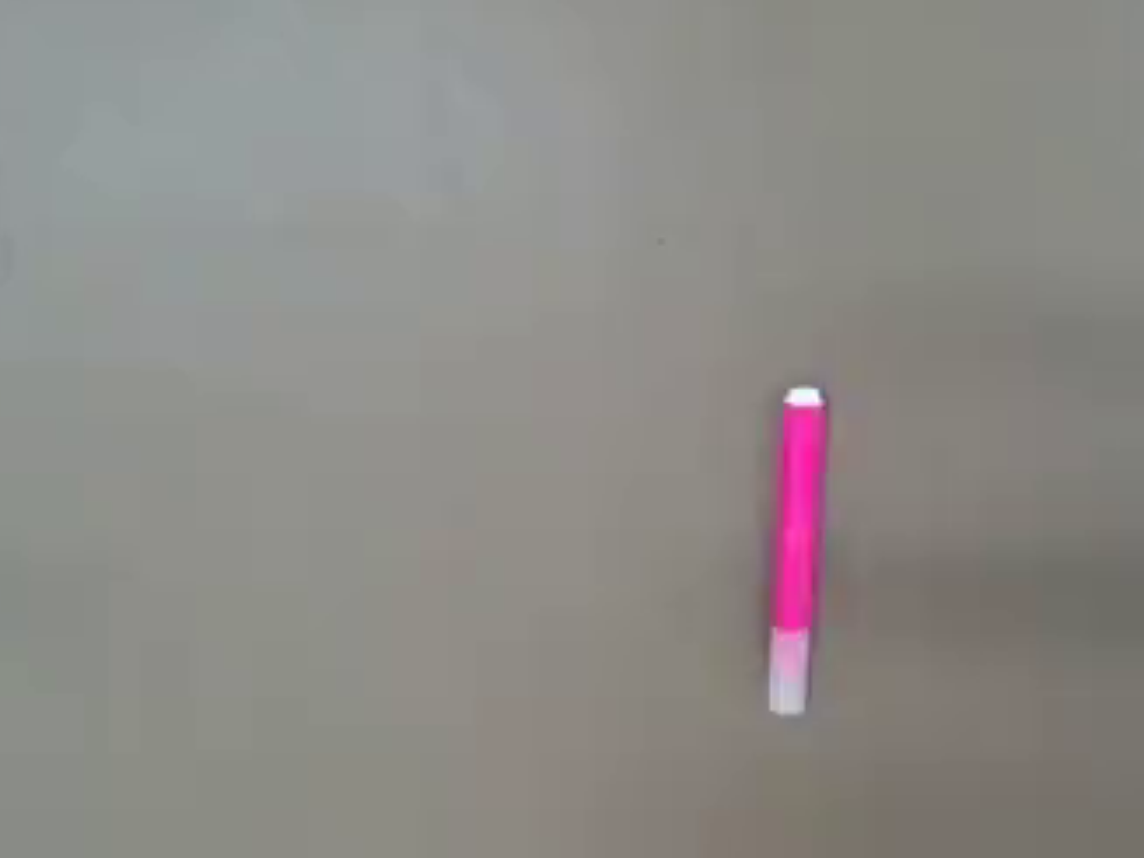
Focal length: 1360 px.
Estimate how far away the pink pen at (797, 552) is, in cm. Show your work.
Physical size: about 13.5 cm
Endpoints: (789, 716), (806, 387)
Size in the image = sqrt((806 - 789)^2 + (716 - 387)^2) = 329 px
Depth = focal length * physical size / size in the image = 1360 * 13.5 / 329 = 55.8 cm
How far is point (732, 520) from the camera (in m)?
0.55
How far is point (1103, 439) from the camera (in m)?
0.54
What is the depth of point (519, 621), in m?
0.56
